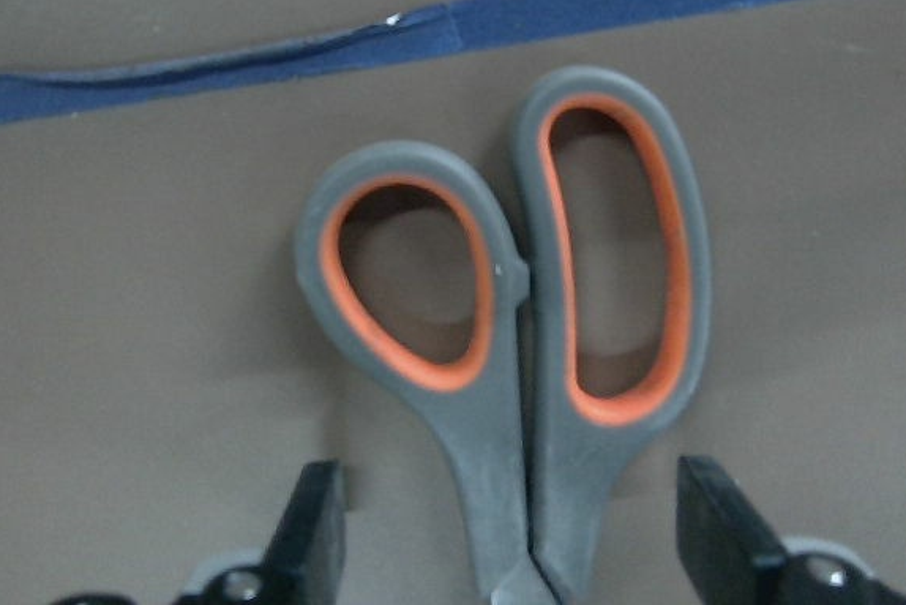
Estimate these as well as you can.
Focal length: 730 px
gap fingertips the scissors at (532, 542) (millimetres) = 15
